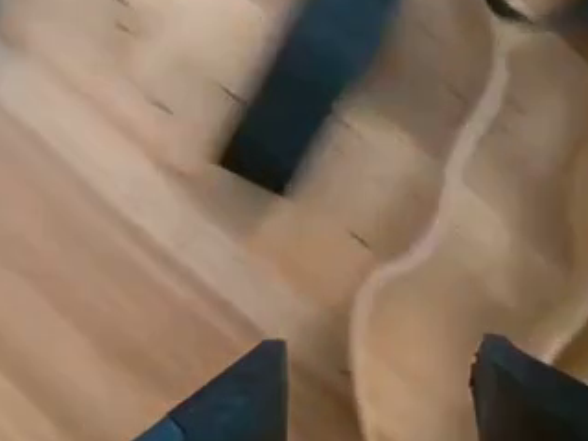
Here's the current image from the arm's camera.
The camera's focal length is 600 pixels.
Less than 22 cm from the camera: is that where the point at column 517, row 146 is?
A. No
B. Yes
B
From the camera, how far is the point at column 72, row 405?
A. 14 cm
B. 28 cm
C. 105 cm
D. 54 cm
A
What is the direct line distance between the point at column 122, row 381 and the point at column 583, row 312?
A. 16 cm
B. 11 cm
B
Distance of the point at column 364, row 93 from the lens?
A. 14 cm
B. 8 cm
A
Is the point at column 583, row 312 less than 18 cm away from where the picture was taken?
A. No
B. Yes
B
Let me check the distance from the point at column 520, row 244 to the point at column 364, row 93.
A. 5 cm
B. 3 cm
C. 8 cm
A
